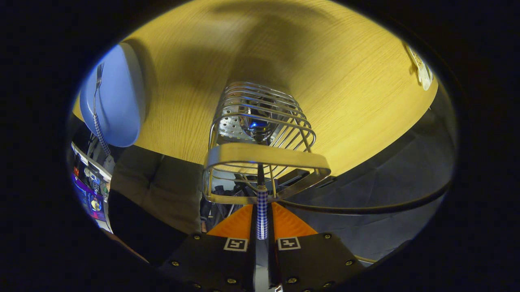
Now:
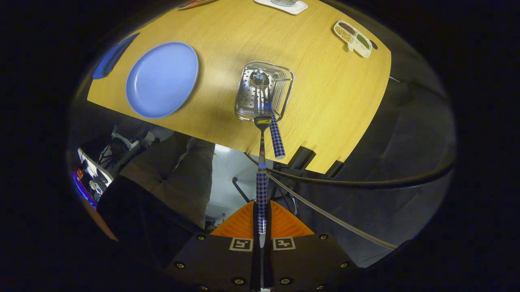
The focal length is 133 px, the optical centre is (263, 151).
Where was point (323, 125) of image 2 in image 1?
[333, 153]
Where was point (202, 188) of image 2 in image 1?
[188, 185]
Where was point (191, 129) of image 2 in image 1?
[164, 151]
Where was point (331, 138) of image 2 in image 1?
[335, 162]
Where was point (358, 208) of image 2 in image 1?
[337, 206]
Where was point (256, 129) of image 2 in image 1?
[246, 155]
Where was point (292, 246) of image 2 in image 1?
on the gripper
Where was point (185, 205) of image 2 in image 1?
[173, 211]
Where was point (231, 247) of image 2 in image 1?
on the gripper
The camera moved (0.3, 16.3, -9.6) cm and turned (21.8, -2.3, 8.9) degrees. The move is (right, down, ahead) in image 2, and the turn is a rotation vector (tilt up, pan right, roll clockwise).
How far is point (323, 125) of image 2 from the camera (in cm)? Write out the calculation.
Same point in image 1: (333, 153)
Lens distortion: too large to triangulate
Depth ≈ 34.3 cm
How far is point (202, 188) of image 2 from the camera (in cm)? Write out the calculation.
Same point in image 1: (188, 185)
Lens distortion: too large to triangulate
Depth ≈ 41.9 cm
